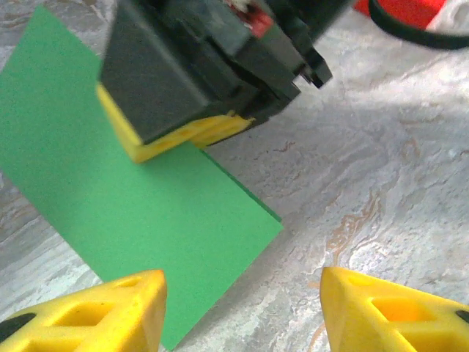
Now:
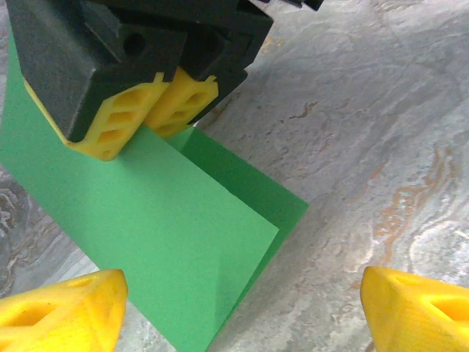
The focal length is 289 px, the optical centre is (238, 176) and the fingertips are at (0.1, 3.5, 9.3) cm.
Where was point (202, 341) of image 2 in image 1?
[185, 327]
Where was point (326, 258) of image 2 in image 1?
[291, 262]
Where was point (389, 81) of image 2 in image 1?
[345, 138]
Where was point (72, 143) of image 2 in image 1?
[142, 145]
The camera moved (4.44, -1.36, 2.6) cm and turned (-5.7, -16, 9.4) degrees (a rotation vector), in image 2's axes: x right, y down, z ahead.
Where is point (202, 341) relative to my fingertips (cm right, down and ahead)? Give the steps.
In image 1: (185, 327)
Lens distortion: small
Without the rotation = (185, 327) rotated by (5.7, 16, -9.4) degrees = (289, 292)
Parallax in x = 289 - 202 = 87 px
Pixels from centre = 289 - 238 = 51 px
Depth = (focal length * move right - pixels from centre * move ahead) / parallax = (289 * 4.44 - 51 * 2.6) / 87 = (1283.16 - 132.6) / 87 = 1150.56 / 87 = 13.2 cm
Right of the camera = (x - centre x) * depth / focal length = (202 - 238) * 13.2 / 289 = -1.6 cm
Down from the camera = (y - centre y) * depth / focal length = (341 - 176) * 13.2 / 289 = 7.5 cm
Offset = (right, down, depth) - fingertips = (-1.6, 7.5, 13.2) - (0.1, 3.5, 9.3) = (-1.7, 4.0, 3.9) cm
Between the fingers? no
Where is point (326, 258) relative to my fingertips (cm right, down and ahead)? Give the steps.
In image 1: (291, 262)
Lens distortion: small
Without the rotation = (291, 262) rotated by (5.7, 16, -9.4) degrees = (391, 221)
Parallax in x = 391 - 326 = 65 px
Pixels from centre = 391 - 238 = 153 px
Depth = (focal length * move right - pixels from centre * move ahead) / parallax = (289 * 4.44 - 153 * 2.6) / 65 = (1283.16 - 397.8) / 65 = 885.36 / 65 = 13.6 cm
Right of the camera = (x - centre x) * depth / focal length = (326 - 238) * 13.6 / 289 = 4.1 cm
Down from the camera = (y - centre y) * depth / focal length = (258 - 176) * 13.6 / 289 = 3.9 cm
Offset = (right, down, depth) - fingertips = (4.1, 3.9, 13.6) - (0.1, 3.5, 9.3) = (4.0, 0.4, 4.3) cm
Between the fingers? no
